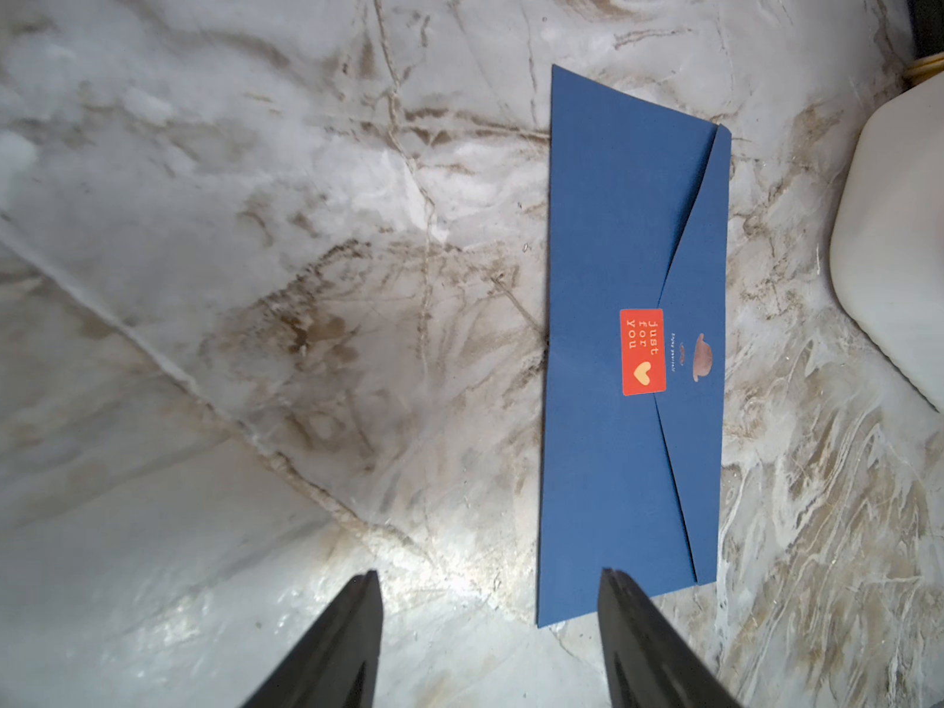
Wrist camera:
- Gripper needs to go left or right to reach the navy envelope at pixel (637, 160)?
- right
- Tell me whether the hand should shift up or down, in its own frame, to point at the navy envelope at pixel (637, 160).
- up
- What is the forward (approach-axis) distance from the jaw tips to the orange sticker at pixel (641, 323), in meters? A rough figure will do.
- around 0.11 m
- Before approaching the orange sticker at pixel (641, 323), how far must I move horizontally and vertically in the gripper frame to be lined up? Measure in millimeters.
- 71 mm to the right / 21 mm up
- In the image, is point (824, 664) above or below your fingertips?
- below
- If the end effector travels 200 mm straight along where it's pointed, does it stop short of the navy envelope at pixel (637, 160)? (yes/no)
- no
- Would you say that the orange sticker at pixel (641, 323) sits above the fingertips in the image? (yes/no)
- yes
